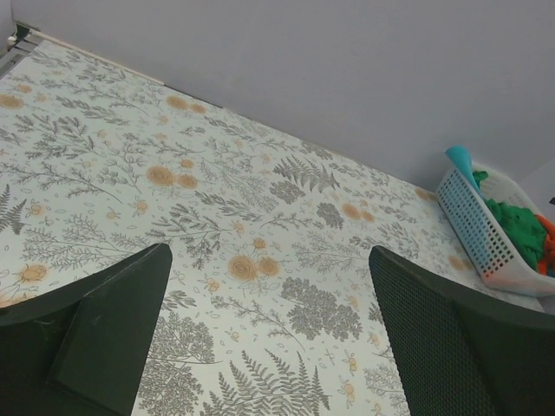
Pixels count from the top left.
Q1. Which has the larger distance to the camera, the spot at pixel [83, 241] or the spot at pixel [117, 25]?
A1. the spot at pixel [117, 25]

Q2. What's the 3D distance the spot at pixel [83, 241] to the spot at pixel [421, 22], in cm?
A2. 65.9 centimetres

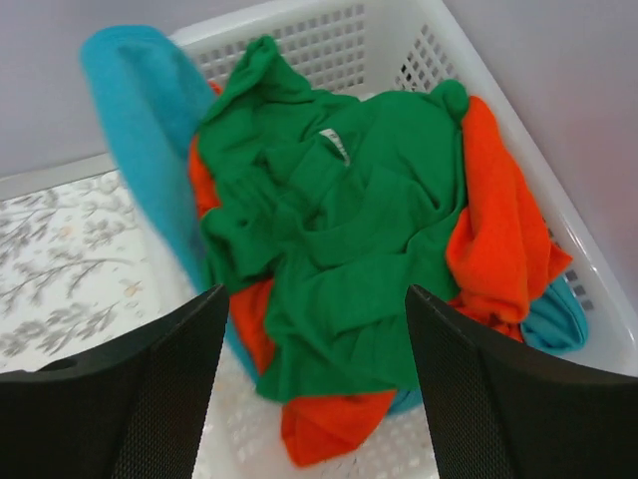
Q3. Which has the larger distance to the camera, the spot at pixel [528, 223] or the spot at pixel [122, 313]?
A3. the spot at pixel [122, 313]

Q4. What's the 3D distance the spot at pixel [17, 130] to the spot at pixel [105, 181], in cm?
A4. 7.9 centimetres

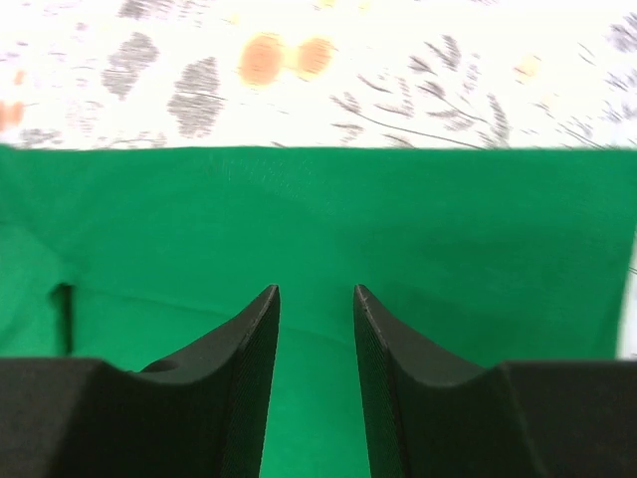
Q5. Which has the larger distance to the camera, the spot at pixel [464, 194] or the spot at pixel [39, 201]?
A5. the spot at pixel [39, 201]

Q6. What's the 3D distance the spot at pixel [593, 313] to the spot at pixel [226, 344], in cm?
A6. 15.7 centimetres

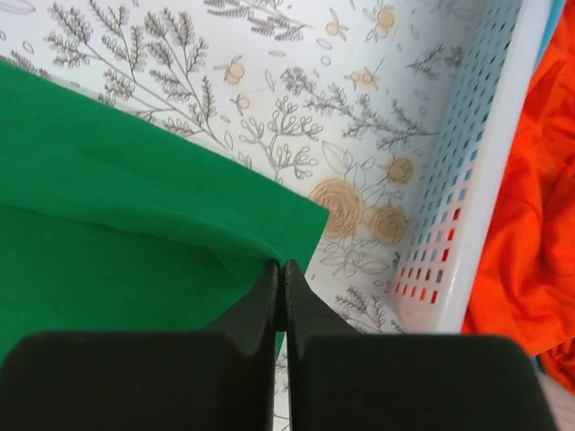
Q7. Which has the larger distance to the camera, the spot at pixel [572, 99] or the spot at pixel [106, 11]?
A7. the spot at pixel [572, 99]

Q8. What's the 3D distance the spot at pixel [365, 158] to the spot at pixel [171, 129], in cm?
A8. 12.7 centimetres

